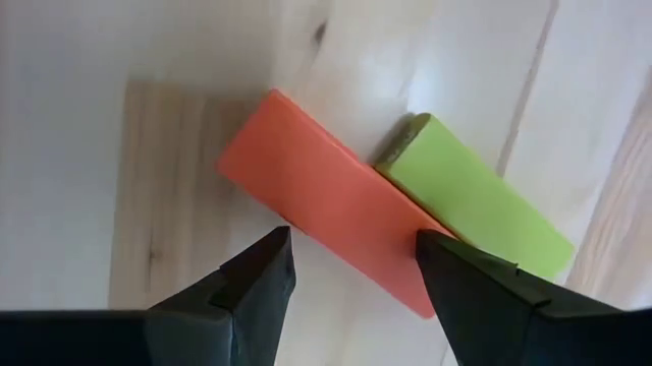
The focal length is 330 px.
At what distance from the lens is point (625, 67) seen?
4.46 inches

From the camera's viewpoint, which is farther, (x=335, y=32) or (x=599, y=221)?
(x=599, y=221)

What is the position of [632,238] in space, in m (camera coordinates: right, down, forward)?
(0.119, 0.021, 0.130)

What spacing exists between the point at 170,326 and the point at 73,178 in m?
0.088

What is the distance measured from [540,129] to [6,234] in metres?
0.179

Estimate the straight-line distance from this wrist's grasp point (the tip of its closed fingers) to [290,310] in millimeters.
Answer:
39

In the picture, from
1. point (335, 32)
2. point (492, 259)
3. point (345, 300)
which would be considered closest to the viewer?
point (492, 259)

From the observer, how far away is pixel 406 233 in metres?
0.103

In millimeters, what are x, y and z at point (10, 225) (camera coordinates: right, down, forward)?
(-101, 13, 103)

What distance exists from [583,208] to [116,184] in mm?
165

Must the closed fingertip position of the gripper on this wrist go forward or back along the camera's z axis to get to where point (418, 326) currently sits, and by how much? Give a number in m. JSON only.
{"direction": "forward", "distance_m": 0.019}

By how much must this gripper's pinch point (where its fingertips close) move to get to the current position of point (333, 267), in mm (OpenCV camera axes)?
(-10, 11, 9)

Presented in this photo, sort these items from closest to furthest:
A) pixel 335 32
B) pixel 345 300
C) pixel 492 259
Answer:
1. pixel 492 259
2. pixel 335 32
3. pixel 345 300

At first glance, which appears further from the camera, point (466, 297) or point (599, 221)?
point (599, 221)

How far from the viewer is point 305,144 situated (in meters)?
0.092

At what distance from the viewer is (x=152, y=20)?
0.309 ft

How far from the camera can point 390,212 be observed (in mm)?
100

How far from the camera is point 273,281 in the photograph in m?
0.082

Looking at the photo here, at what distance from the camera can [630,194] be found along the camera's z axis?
125 millimetres

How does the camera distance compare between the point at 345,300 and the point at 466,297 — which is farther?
the point at 345,300

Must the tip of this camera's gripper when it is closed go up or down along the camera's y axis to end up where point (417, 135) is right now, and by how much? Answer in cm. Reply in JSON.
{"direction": "up", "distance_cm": 3.4}

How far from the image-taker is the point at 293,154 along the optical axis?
9.2 cm

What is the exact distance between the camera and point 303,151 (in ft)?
0.302

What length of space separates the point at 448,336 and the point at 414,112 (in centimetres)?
6.9

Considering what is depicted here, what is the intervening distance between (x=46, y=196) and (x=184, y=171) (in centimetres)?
4.3

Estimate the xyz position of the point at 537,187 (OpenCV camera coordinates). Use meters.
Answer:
(0.075, 0.001, 0.120)
